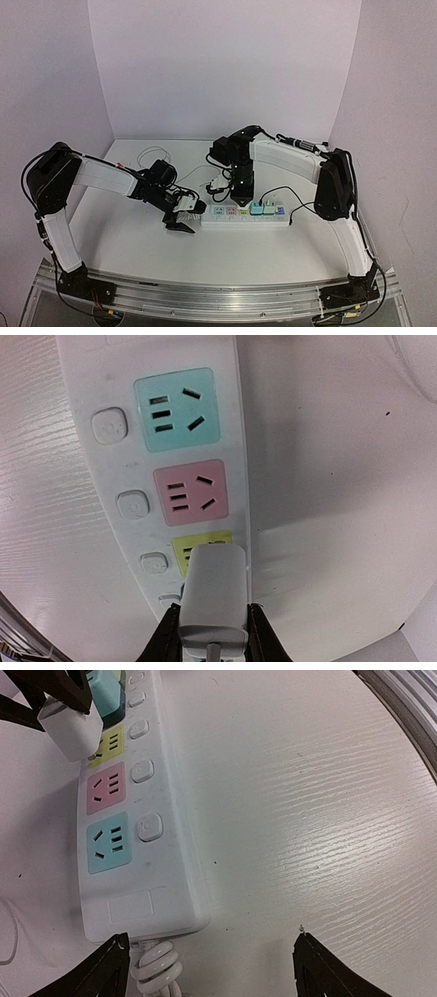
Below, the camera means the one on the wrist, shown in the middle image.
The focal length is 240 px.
1. Which is closer to the camera if you compare the white plug at (213, 597) and the spot at (41, 525)?
Options: the spot at (41, 525) | the white plug at (213, 597)
the white plug at (213, 597)
2. Find the distance between the white plug at (213, 597) and the spot at (41, 525).
Options: 25.6 centimeters | 14.8 centimeters | 44.1 centimeters
14.8 centimeters
3. Estimate depth: the spot at (273, 547).
Options: 12.1 centimeters | 8.0 centimeters | 27.5 centimeters | 18.2 centimeters
18.2 centimeters
4. Give me the direct distance from the yellow socket at (181, 546) to the spot at (387, 606).
Options: 21.1 centimeters | 75.0 centimeters | 39.8 centimeters | 11.2 centimeters
39.8 centimeters
5. Say the depth of the yellow socket at (181, 546).
Options: 25.5 centimeters | 13.1 centimeters
13.1 centimeters
